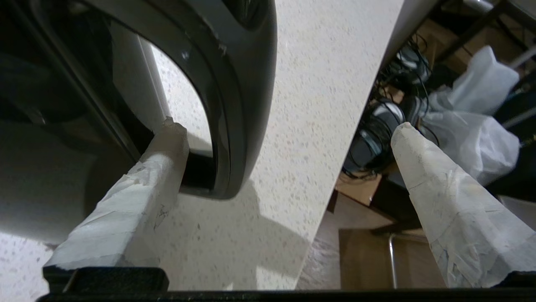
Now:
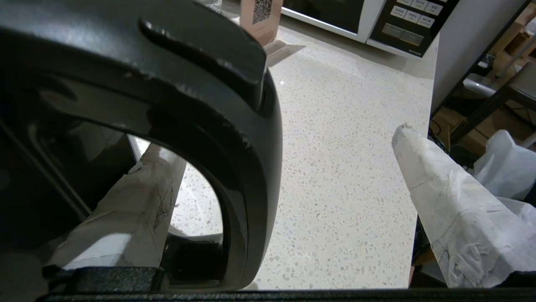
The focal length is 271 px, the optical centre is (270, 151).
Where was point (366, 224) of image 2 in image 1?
[316, 109]
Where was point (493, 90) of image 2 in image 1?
[491, 5]
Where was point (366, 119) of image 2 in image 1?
[331, 14]
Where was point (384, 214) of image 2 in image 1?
[334, 101]
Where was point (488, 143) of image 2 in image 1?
[471, 61]
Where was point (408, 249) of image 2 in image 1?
[351, 130]
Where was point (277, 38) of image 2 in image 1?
out of view
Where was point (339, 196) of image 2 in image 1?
[294, 85]
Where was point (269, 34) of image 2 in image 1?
out of view
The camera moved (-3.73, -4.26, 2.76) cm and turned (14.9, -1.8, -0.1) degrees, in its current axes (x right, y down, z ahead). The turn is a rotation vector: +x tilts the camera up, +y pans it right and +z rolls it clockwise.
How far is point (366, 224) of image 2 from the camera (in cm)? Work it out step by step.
In image 1: (316, 109)
Lens distortion: small
Without the rotation = (316, 109) rotated by (-14.9, 1.8, 0.1) degrees = (325, 180)
Disparity in y = 180 − 224 = -44 px
Pixels from centre = 180 − 151 = 29 px
Depth = (focal length × move down − pixels from centre × move ahead) ÷ disparity = (271 × (-4.26) − 29 × 2.76) ÷ (-44) = (-1154.46 − 80.04) ÷ (-44) = -1234.5 ÷ (-44) = 28.1 cm
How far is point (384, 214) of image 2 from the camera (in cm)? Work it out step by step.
In image 1: (334, 101)
Lens distortion: small
Without the rotation = (334, 101) rotated by (-14.9, 1.8, 0.1) degrees = (342, 172)
Disparity in x = 342 − 384 = -42 px
Pixels from centre = 342 − 270 = 72 px
Depth = (focal length × move right − pixels from centre × move ahead) ÷ disparity = (271 × (-3.73) − 72 × 2.76) ÷ (-42) = (-1010.83 − 198.72) ÷ (-42) = -1209.55 ÷ (-42) = 28.8 cm
